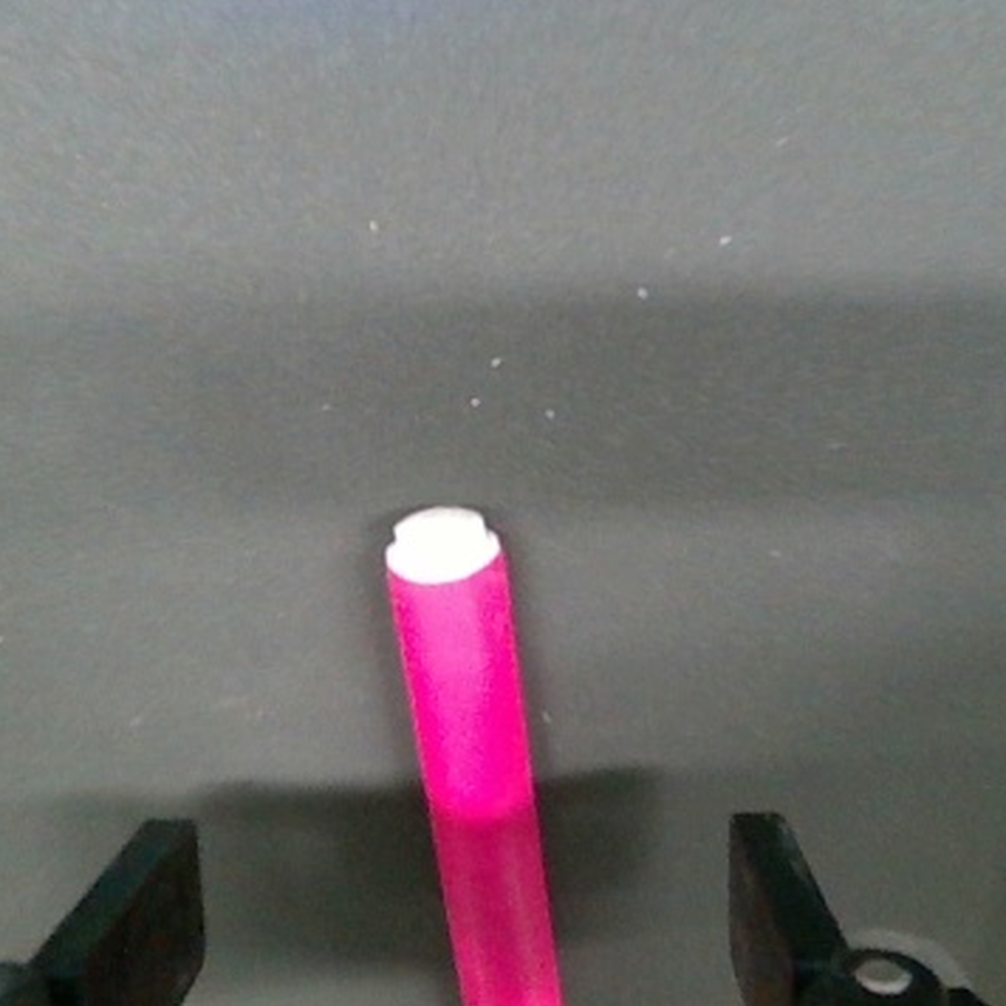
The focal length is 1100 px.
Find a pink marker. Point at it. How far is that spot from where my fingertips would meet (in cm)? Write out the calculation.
Where the fingertips would meet: pixel (468, 903), depth ~ 16.4 cm
Pink marker: pixel (476, 792), depth ~ 15.5 cm
Ahead = object depth - fingertip depth = 15.5 - 16.4 = -0.9 cm
Right of the fingertips ~ 0.2 cm
Down from the fingertips ~ -1.9 cm
Distance = sqrt(ahead**2 + right**2 + down**2) = sqrt((-0.9)**2 + 0.2**2 + (-1.9)**2) = 2.1 cm
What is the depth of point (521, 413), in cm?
14.8
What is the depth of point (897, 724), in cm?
16.9
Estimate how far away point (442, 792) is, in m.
0.16
